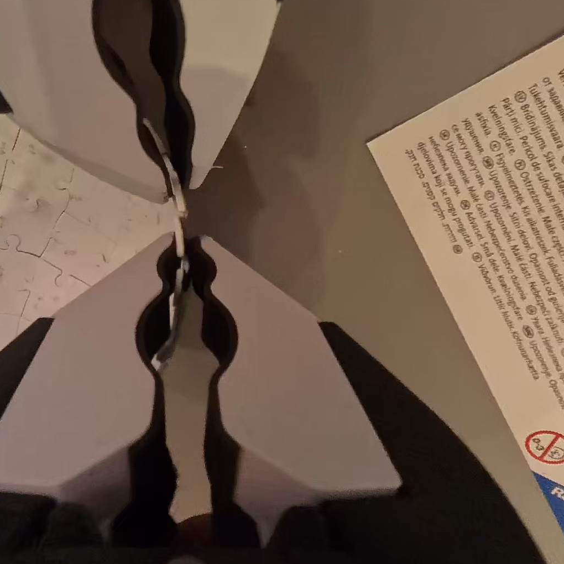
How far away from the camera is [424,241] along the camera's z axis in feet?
0.506

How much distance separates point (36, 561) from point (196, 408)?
0.157m

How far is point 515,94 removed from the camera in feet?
0.448

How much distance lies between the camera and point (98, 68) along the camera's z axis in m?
0.083

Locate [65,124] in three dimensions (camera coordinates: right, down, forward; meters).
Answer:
(-0.047, -0.034, 0.088)

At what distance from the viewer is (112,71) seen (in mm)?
87

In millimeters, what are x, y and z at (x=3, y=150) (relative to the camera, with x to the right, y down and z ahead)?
(-105, -50, 148)

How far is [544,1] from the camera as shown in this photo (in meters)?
0.130

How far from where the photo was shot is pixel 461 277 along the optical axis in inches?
6.10

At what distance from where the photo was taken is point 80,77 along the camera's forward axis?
0.082m

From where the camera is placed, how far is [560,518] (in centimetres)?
17.0

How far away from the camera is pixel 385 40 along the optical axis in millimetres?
139

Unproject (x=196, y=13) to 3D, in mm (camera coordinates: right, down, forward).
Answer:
(-18, -53, 86)
